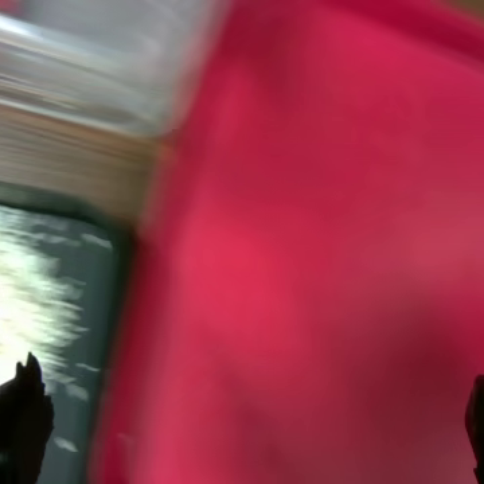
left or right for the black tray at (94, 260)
Confirmed: left.
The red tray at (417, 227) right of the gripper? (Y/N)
Y
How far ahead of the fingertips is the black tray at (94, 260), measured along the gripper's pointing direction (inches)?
About 4.3 in.
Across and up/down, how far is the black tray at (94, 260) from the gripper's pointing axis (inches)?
It's 3.0 in left and 1.0 in down in the gripper's frame.
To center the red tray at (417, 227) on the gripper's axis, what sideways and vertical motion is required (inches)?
To center the red tray at (417, 227) on the tool axis, the gripper moves 3.5 in right and 1.1 in down.
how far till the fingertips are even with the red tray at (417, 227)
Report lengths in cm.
15.0 cm in the pointing direction.
